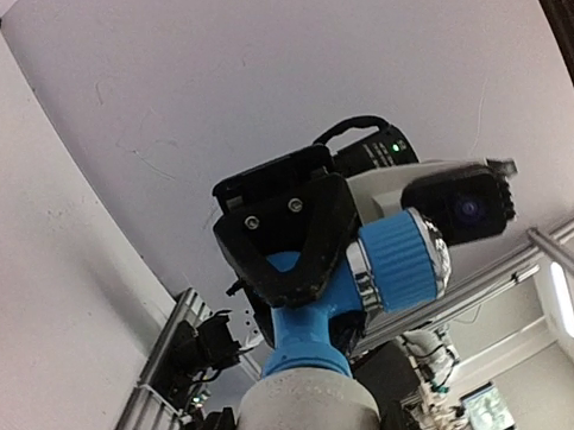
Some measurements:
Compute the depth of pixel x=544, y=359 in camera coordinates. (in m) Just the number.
4.703
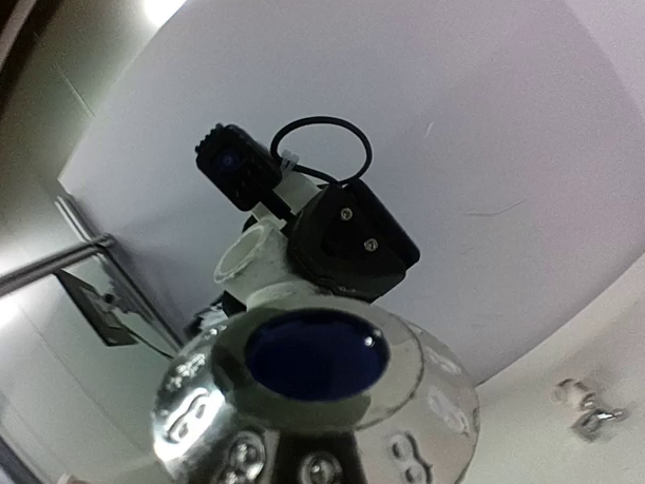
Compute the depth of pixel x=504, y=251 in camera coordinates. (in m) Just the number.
0.604
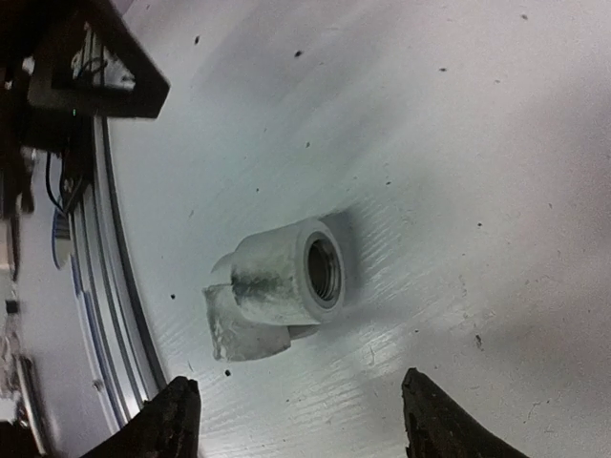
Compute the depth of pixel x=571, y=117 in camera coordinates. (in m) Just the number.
0.086
